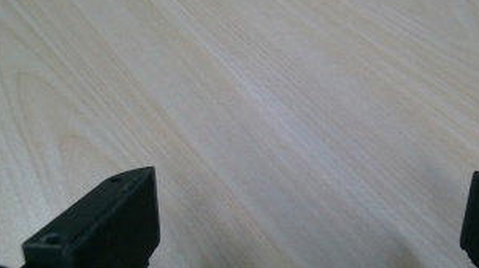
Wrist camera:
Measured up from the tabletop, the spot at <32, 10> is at 0 mm.
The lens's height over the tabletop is 117 mm.
